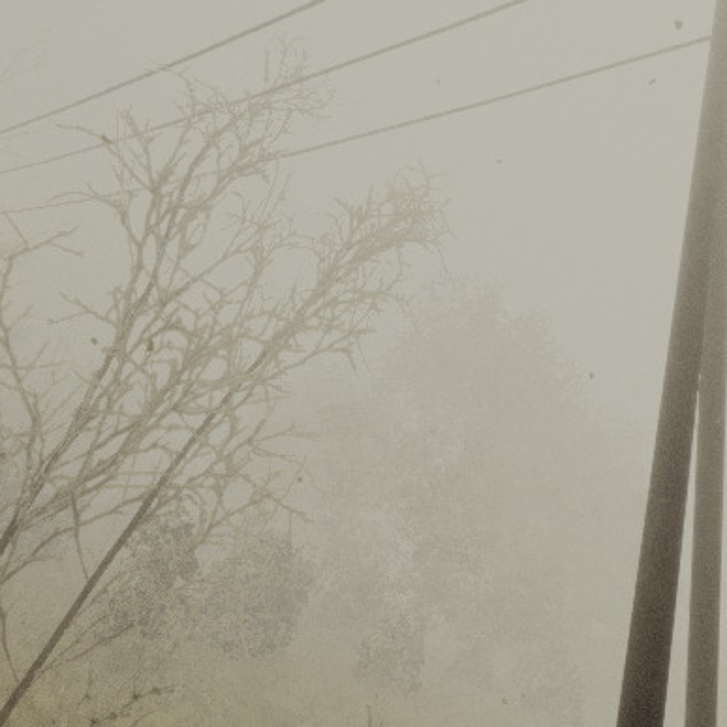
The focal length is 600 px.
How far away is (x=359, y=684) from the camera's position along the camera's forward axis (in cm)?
2043

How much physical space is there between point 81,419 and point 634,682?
256 inches

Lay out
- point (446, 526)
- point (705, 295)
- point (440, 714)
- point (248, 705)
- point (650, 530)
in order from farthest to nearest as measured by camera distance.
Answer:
point (446, 526) → point (440, 714) → point (248, 705) → point (705, 295) → point (650, 530)

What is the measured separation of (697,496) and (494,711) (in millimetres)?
20388

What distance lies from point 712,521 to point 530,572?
78.6ft

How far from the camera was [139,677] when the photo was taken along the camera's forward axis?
15.7 metres

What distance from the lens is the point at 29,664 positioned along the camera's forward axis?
13.8m

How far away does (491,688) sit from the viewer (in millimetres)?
26615

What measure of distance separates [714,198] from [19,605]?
20280mm

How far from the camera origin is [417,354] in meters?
30.8

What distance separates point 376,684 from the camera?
21.1 m

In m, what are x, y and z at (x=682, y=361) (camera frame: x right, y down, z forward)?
(2.48, -0.03, 4.55)

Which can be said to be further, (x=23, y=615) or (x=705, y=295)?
(x=23, y=615)

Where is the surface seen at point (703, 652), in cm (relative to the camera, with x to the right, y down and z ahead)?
(305, 253, 559)

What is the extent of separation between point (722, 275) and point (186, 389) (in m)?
6.58

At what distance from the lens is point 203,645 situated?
19482 millimetres

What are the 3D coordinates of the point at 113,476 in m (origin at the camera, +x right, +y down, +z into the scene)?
(-3.37, 1.46, 8.67)

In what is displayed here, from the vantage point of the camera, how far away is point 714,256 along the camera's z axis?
5728 millimetres

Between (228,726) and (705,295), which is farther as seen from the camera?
(228,726)

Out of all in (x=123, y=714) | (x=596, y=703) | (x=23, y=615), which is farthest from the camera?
(x=596, y=703)

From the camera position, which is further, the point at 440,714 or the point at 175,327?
the point at 440,714

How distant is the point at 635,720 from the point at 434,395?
90.2 ft

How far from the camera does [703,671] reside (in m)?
5.59
